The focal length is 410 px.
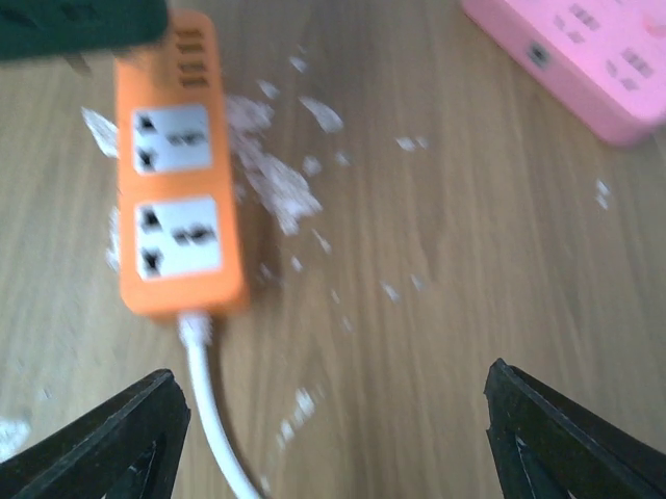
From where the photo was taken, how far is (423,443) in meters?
0.19

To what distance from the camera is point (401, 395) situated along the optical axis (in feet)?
0.63

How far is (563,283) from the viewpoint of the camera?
0.22 m

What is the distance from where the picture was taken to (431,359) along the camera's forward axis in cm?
19.9

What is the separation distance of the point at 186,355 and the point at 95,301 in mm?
50

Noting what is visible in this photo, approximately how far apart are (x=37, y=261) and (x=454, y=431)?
0.21m

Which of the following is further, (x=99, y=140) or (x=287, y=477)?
(x=99, y=140)

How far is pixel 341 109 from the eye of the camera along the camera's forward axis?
243 millimetres

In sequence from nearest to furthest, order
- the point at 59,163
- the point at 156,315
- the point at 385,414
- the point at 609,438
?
the point at 609,438 < the point at 156,315 < the point at 385,414 < the point at 59,163

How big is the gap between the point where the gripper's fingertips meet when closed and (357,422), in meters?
0.10

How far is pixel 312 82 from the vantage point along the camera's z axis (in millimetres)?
247

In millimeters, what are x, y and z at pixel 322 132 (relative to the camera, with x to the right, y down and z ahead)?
(-7, -69, 236)

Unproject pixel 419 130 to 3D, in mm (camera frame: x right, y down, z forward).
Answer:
(51, -73, 244)

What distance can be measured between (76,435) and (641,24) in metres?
0.33

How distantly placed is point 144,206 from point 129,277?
0.104 ft

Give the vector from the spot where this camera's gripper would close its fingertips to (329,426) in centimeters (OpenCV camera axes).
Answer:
(-0.3, 4.7, 8.8)

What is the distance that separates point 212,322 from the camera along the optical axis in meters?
0.19

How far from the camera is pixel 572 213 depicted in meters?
0.24

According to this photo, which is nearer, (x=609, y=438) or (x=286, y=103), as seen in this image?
(x=609, y=438)

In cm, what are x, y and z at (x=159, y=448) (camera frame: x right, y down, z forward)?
(-3.8, 4.3, 8.7)

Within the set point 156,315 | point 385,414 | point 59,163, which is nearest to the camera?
point 156,315

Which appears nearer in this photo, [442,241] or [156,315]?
[156,315]

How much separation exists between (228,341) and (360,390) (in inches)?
2.60

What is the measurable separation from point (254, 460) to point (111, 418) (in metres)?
0.12

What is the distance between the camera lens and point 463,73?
26.4 cm

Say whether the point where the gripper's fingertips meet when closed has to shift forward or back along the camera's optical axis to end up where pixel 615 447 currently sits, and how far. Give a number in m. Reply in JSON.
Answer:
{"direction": "back", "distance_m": 0.036}

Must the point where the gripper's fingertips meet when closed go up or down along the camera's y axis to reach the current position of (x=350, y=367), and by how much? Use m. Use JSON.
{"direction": "down", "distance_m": 0.022}
